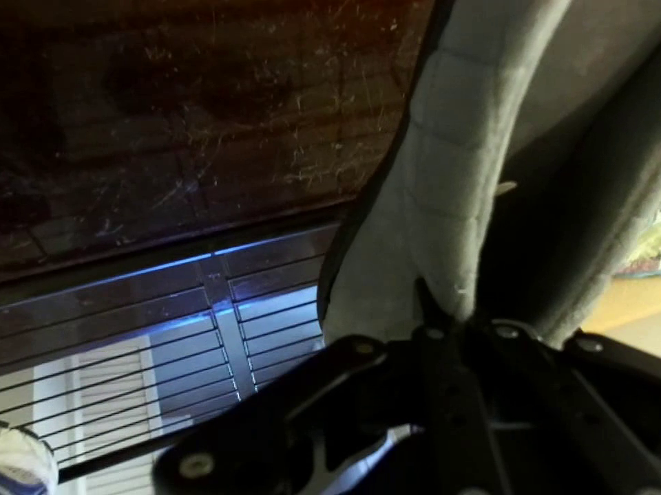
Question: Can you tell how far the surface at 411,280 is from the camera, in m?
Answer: About 0.162 m

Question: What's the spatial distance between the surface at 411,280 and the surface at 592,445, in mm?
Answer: About 88 mm

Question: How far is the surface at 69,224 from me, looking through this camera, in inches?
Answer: About 18.1 in

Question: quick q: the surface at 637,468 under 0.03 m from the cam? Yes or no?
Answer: No

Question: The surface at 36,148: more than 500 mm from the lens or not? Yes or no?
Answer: No

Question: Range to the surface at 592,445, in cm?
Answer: About 7.9 cm

